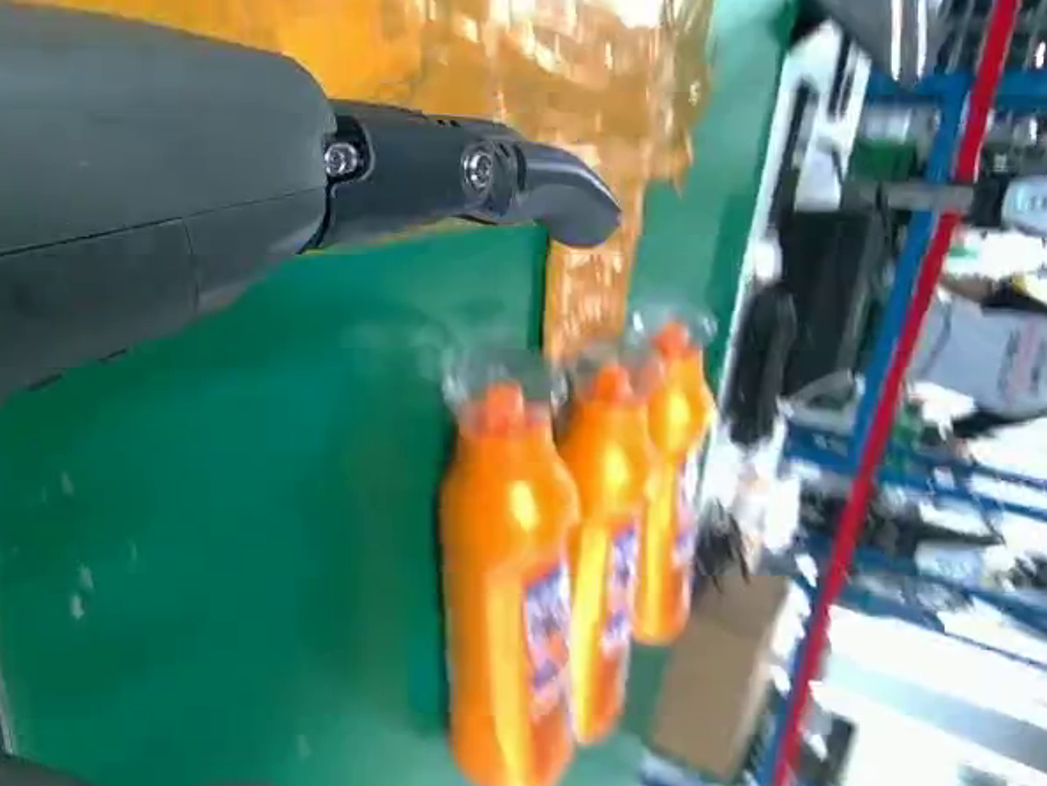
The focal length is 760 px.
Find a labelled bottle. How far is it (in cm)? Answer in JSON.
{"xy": [507, 504], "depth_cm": 38.1}
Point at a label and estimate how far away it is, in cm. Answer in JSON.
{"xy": [549, 608], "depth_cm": 41.7}
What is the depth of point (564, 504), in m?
0.396
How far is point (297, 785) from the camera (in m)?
0.379
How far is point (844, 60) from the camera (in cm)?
93.1
